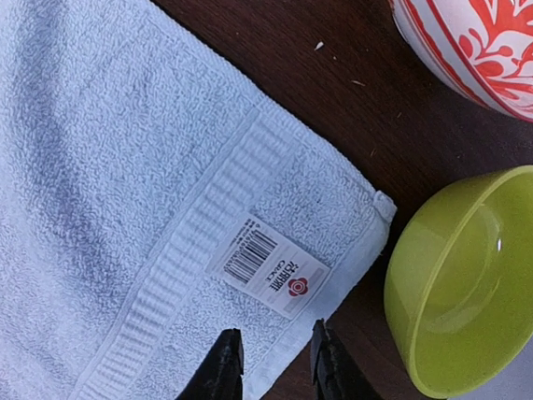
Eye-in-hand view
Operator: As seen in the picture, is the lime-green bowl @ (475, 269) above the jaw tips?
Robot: Yes.
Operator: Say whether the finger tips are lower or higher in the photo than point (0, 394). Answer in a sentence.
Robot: In the photo, the finger tips appear higher than point (0, 394).
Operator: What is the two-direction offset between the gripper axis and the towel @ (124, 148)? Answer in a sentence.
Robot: The alignment correction needed for the towel @ (124, 148) in the tool frame is 5.9 centimeters to the left and 5.1 centimeters up.
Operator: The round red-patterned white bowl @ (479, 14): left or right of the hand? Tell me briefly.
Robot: Hmm, right.
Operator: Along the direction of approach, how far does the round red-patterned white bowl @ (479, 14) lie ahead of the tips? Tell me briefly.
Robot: Something like 8.8 centimeters.
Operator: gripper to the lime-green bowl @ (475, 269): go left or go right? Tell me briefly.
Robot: From what I can see, right.
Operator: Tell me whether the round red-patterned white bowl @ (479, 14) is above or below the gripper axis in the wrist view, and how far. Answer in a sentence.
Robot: Jog 11.3 centimeters up.
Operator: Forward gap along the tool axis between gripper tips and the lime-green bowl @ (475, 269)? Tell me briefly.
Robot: Looks like 5.3 centimeters.
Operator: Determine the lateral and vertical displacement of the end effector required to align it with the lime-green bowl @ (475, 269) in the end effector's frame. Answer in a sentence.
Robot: Aligning the claw with the lime-green bowl @ (475, 269) in the tool frame takes 11.4 centimeters to the right and 2.3 centimeters down.
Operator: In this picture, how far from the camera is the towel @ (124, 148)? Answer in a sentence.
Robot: The camera is 11.3 centimeters from the towel @ (124, 148).
